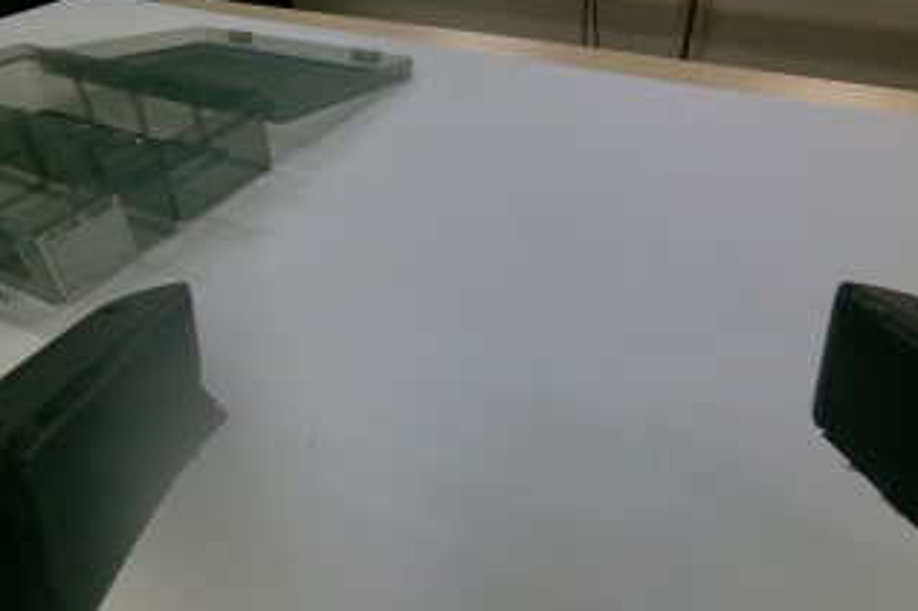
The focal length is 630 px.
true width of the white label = 33 millimetres.
